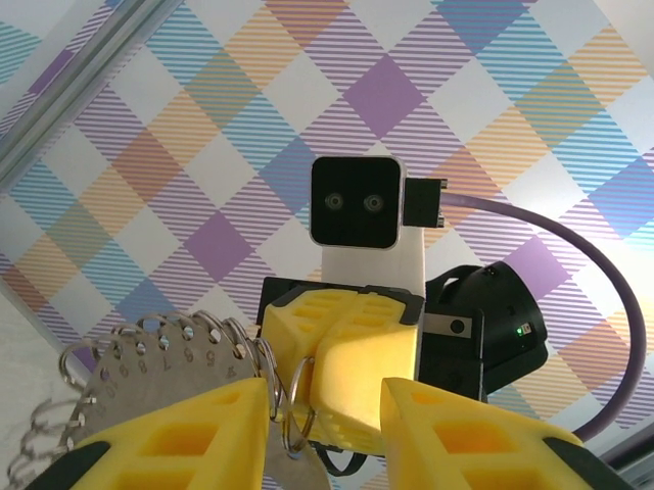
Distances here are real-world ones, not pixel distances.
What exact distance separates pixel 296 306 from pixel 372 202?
67 millimetres

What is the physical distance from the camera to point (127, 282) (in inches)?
27.28

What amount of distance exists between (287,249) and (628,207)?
51.5 centimetres

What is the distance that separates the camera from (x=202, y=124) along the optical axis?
2.072 feet

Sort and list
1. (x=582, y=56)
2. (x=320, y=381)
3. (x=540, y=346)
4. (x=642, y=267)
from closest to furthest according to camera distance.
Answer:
(x=320, y=381) < (x=540, y=346) < (x=582, y=56) < (x=642, y=267)

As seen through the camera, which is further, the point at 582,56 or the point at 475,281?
the point at 582,56

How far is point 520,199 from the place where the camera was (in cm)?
59.9

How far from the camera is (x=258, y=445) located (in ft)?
0.267

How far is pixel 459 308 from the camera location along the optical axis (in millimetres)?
180

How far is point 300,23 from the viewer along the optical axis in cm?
58.9

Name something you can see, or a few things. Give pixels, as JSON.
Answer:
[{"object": "numbered metal plate", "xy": [143, 362]}, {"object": "split ring", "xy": [289, 403]}]

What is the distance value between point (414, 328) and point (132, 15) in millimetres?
663

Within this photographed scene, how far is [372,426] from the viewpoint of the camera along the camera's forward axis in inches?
4.12

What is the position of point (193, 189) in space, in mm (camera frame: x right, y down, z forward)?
(-208, -93, 652)

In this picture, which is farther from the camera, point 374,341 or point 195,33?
point 195,33

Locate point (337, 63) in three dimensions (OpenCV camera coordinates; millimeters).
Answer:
(24, -271, 593)

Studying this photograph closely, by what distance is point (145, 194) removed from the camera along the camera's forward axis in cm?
66.2

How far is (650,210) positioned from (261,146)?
587mm
